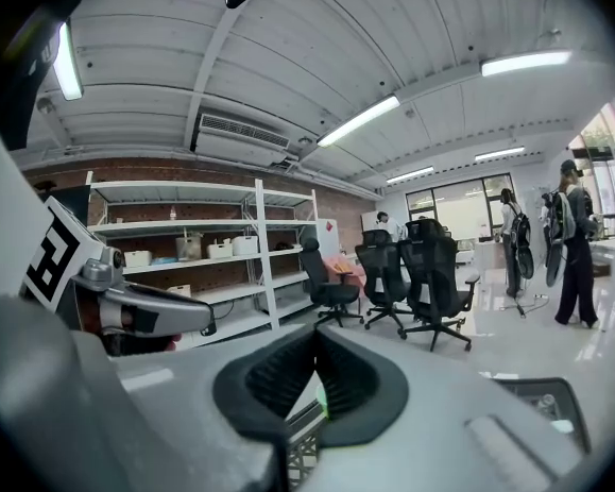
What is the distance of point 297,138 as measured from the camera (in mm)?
2495

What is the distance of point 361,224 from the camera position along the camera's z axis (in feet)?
15.992

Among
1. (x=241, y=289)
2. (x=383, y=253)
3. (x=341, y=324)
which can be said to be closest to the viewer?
(x=383, y=253)

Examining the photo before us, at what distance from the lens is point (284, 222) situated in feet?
7.478

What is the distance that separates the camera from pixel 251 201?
8.207ft

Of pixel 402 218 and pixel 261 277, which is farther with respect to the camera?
pixel 402 218

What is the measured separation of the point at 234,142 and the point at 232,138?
6.7 cm

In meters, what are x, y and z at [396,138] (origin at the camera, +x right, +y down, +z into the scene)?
(1.687, -2.073, 2.475)

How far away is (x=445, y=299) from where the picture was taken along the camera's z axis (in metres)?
0.953

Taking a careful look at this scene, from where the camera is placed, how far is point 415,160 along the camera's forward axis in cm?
294.6

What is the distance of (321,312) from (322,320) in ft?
0.973

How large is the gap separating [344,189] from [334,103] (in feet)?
8.350

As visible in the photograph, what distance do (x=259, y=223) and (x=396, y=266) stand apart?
5.521 feet

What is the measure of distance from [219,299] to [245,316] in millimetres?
636

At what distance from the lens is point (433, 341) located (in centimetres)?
103.1

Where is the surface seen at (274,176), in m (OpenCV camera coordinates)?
(-0.657, -1.360, 2.997)

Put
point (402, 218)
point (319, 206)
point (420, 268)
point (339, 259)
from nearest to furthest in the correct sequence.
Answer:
point (420, 268)
point (339, 259)
point (319, 206)
point (402, 218)

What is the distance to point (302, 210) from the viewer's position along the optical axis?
332.9 centimetres

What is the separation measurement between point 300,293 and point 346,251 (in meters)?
1.893

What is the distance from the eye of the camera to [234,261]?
239.0 centimetres

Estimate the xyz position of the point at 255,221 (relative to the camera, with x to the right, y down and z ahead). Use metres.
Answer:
(-0.662, -0.310, 1.983)

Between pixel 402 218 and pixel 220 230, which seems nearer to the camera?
pixel 220 230

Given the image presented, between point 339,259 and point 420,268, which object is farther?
point 339,259
